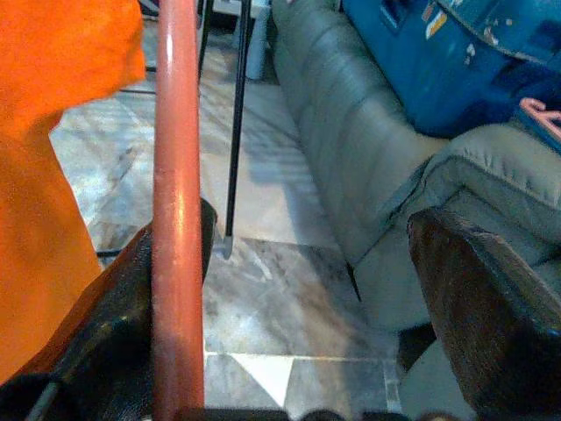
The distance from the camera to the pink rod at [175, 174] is 7 cm.
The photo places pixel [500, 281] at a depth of 6 cm.
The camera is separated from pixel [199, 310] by 7 cm.
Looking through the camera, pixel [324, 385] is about 76 cm away.
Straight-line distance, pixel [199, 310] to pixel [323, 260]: 90 cm.
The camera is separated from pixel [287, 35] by 110 cm.
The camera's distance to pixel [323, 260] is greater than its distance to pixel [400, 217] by 26 cm.
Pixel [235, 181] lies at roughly 79 cm from the camera.
